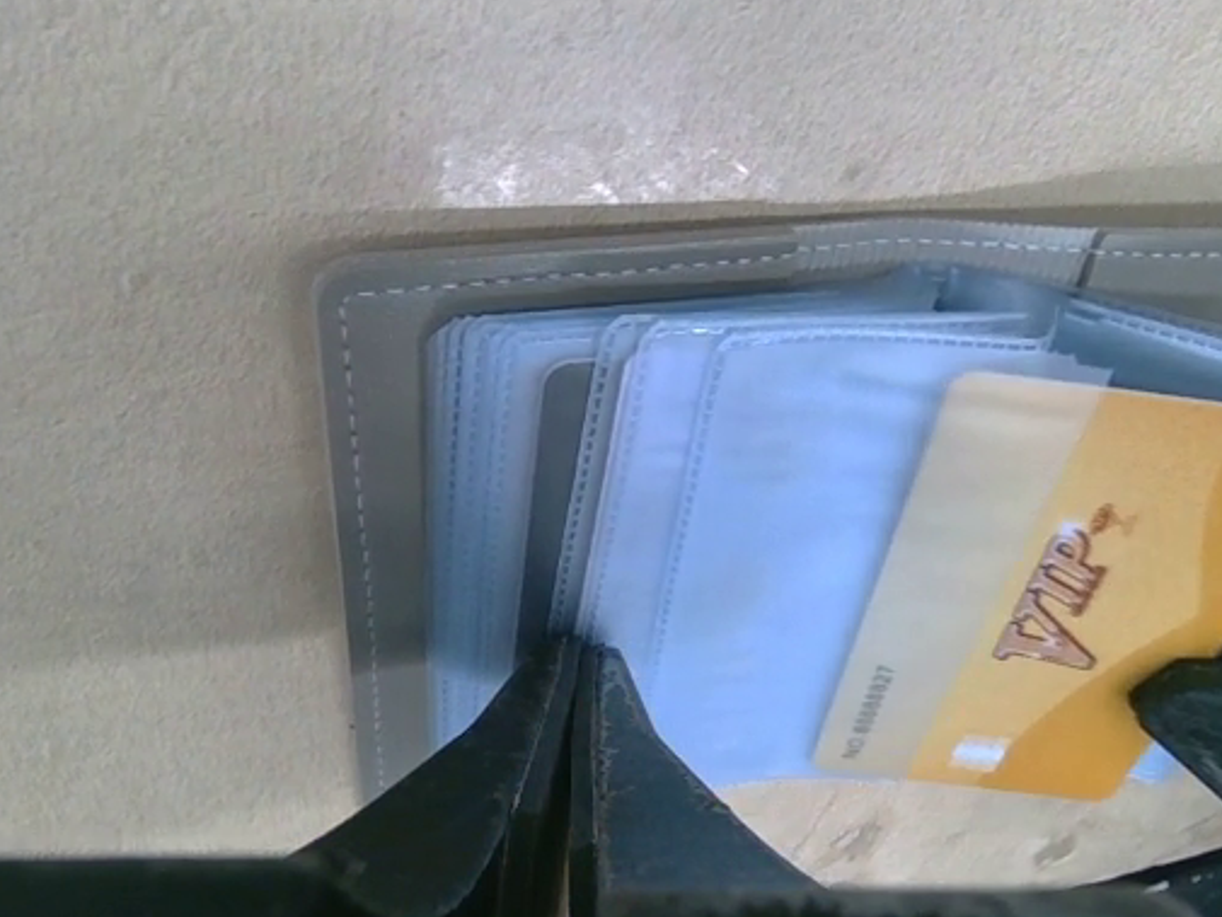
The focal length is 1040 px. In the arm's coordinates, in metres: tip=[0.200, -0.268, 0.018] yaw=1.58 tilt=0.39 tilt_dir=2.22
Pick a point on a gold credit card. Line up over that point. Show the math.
Gold credit card: pixel (1111, 506)
Spot straight below the gripper: (553, 605)
Gap right in the image: about 0.071 m
Gap up in the image: about 0.022 m
Image right, in the arm's axes = (cos(yaw), sin(yaw)) = (cos(1.58), sin(1.58)) = (-0.009, 1.000)
Image up, in the arm's axes = (-sin(yaw), cos(yaw)) = (-1.000, -0.009)
Move = gap right * image right + gap up * image up = 0.071 * (-0.009, 1.000) + 0.022 * (-1.000, -0.009) = (-0.023, 0.071) m
Goal = tip + move = (0.200, -0.268) + (-0.023, 0.071) = (0.177, -0.197) m
Distance to move = sqrt((-0.023)^2 + 0.071^2) = 0.075 m
Lined up before the move (within 0.02 m)? 0.075 >= 0.02, so no
